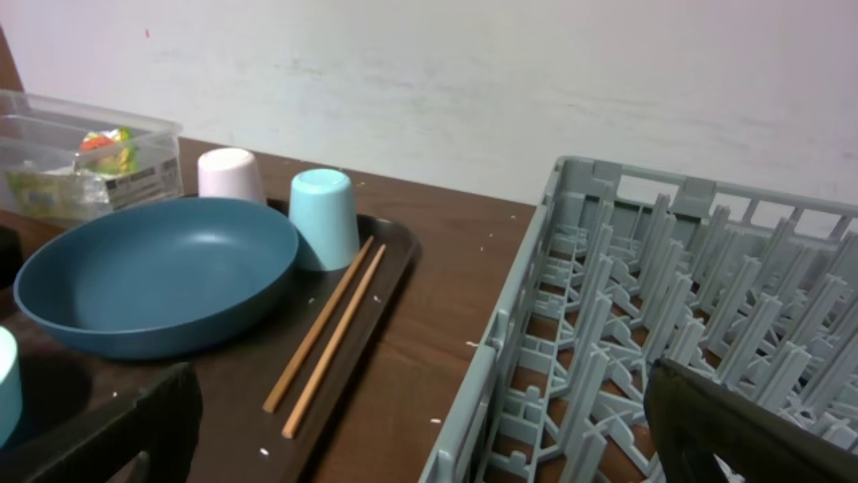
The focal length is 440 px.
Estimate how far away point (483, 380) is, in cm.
19.9
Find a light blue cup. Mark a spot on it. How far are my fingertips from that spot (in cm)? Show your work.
Where the fingertips would meet: pixel (424, 399), depth ≈ 9.5 cm
Light blue cup: pixel (323, 216), depth ≈ 40.8 cm
Forward = object depth − fingertip depth = 40.8 − 9.5 = 31.3 cm
Right of the fingertips ≈ -9.5 cm
Down from the fingertips ≈ -5.6 cm
Distance = √(forward² + right² + down²) = √(31.3² + (-9.5)² + (-5.6)²) = 33.2 cm
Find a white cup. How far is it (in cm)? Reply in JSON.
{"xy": [228, 169], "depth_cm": 43.9}
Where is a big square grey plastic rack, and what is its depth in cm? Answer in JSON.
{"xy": [650, 279], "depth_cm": 40.1}
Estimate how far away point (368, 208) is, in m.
0.566
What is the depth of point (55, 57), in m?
0.788
